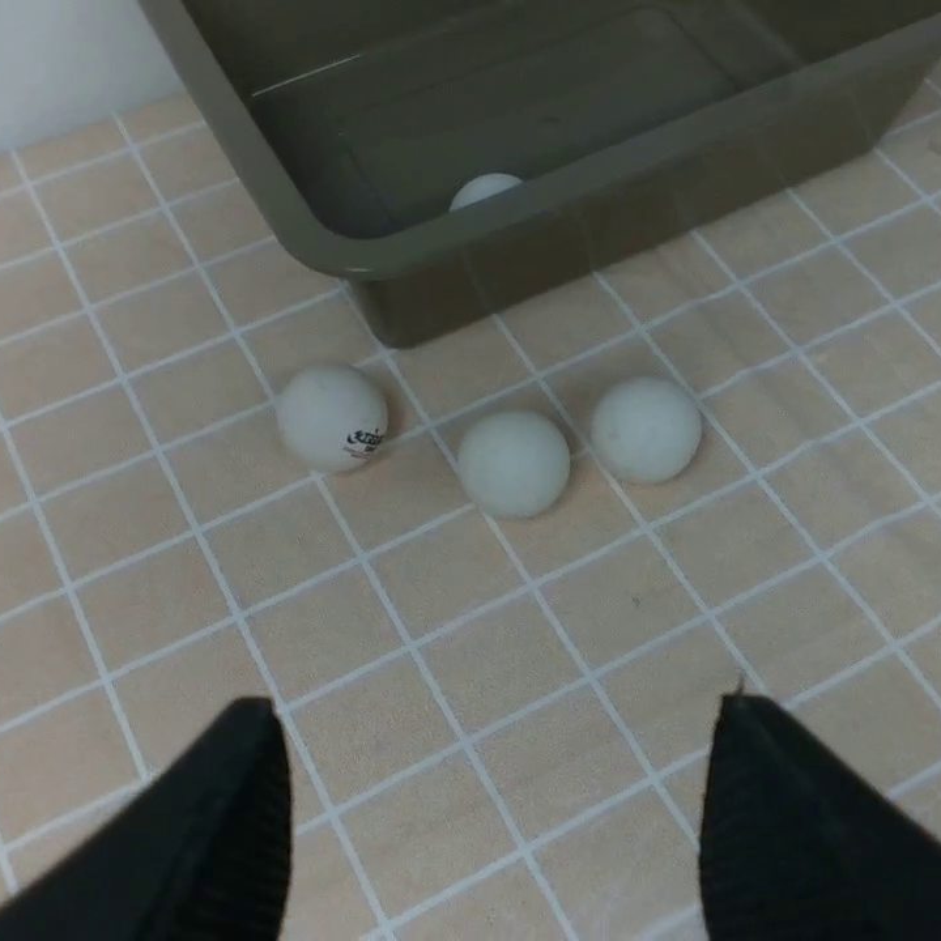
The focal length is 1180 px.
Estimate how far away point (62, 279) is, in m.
0.50
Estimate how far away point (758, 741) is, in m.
0.10
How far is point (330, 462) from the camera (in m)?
0.43
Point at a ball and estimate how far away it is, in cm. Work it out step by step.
Position in the image: (333, 409)
Endpoints: (294, 379), (371, 457)
Apparent size = √((371 - 294)² + (457 - 379)²) = 110 px
Actual size ≈ 3.9 cm
Distance from the camera = focal length · actual size / apparent size = 1180 · 3.9 / 110 = 41.8 cm
